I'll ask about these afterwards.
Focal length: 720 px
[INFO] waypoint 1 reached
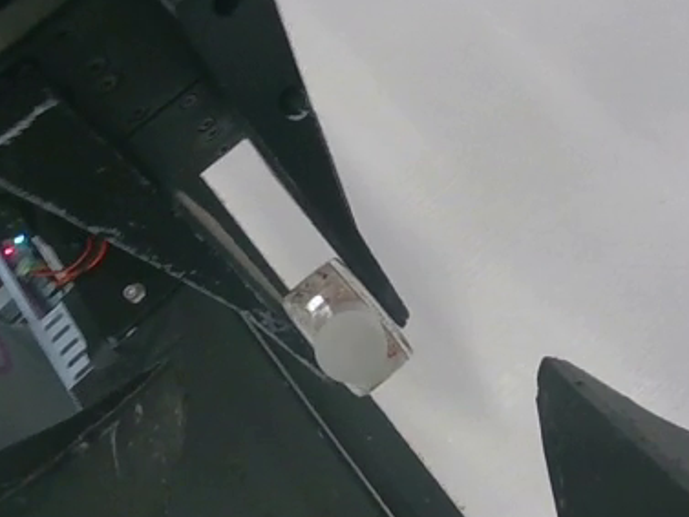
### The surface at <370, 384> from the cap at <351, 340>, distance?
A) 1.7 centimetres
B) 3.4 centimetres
A

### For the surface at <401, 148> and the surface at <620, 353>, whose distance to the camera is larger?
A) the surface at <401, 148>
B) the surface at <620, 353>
A

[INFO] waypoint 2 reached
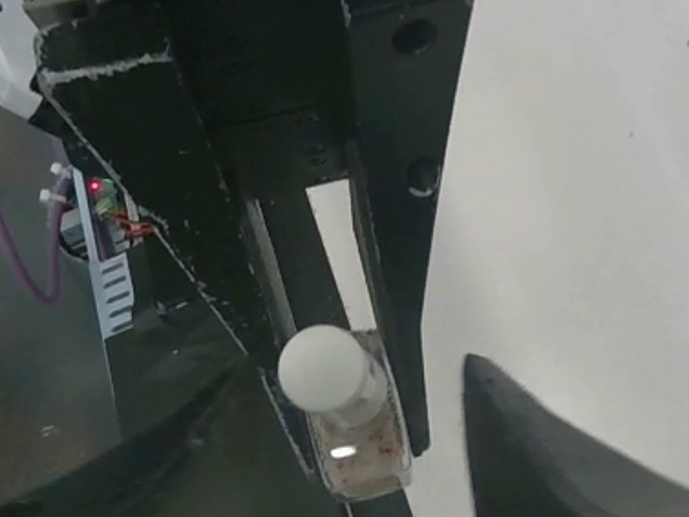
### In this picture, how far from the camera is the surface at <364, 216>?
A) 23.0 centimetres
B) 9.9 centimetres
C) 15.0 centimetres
C

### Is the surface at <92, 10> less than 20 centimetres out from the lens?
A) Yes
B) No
A

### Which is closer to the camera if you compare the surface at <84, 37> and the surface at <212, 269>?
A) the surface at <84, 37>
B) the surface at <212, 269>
A

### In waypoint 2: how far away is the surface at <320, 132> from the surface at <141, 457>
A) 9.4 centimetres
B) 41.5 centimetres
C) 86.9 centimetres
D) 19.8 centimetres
A

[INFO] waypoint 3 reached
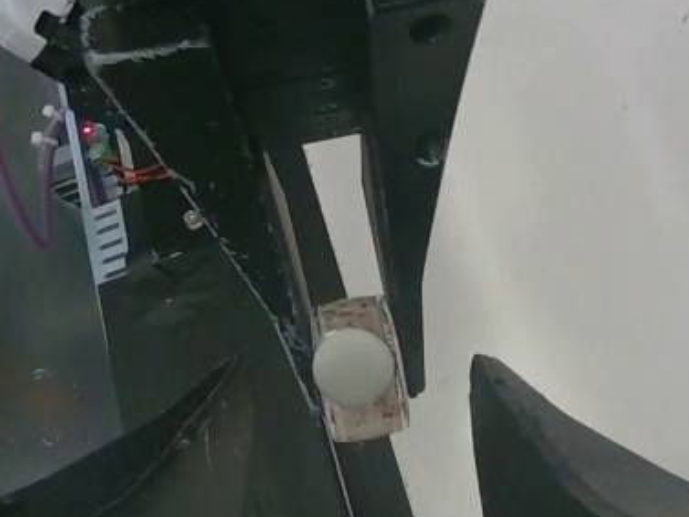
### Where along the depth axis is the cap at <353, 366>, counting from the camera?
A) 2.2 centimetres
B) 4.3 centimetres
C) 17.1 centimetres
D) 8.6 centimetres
C

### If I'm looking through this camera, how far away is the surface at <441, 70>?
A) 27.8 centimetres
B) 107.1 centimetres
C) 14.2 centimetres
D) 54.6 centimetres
C

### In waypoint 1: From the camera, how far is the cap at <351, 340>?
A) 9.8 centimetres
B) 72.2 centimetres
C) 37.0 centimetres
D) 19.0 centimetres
D

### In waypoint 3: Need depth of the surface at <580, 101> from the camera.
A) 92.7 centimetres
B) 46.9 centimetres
B

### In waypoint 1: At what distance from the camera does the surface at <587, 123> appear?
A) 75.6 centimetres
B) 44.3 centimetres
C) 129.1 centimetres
B

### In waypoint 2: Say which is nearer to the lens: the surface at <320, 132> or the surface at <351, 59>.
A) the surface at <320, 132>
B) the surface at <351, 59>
B

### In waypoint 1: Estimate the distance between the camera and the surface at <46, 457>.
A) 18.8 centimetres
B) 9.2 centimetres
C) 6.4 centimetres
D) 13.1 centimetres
B

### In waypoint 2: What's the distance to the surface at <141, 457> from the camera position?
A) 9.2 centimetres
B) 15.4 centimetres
A

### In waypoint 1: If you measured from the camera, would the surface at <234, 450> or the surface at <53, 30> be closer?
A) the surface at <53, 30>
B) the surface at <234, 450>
A

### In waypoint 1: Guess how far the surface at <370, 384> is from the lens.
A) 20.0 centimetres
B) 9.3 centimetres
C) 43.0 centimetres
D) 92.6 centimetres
A

